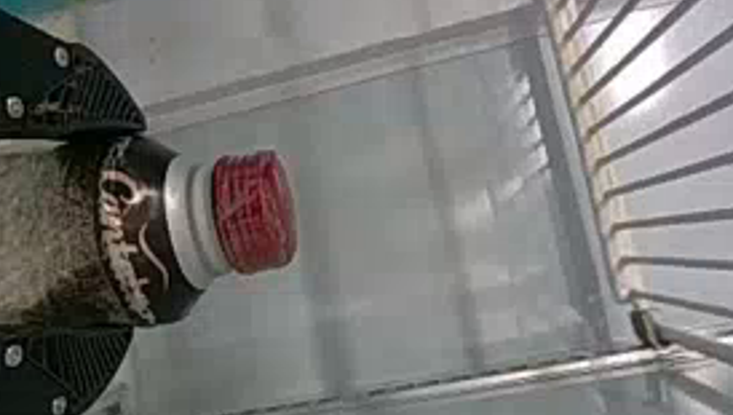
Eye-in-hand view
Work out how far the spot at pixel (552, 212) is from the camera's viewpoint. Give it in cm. 32.8 cm
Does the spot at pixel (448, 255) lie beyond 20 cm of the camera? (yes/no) yes
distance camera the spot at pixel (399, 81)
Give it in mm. 342 mm
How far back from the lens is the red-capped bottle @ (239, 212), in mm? 177 mm
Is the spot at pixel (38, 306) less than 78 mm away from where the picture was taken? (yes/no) no
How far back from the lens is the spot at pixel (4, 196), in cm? 16.3 cm
